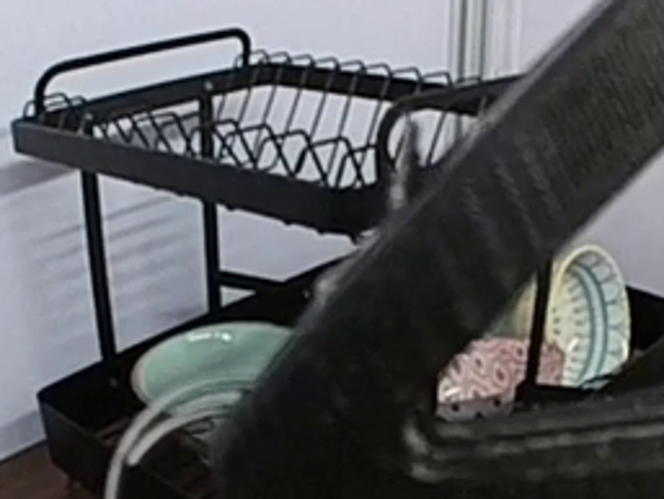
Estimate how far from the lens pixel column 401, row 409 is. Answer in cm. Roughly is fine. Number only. 6
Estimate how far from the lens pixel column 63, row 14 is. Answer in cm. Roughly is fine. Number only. 56
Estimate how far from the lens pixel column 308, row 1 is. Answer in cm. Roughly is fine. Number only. 72
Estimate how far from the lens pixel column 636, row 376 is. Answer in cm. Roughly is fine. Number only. 57
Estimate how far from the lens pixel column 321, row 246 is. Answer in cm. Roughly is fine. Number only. 79
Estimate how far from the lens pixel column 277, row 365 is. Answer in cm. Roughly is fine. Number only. 6
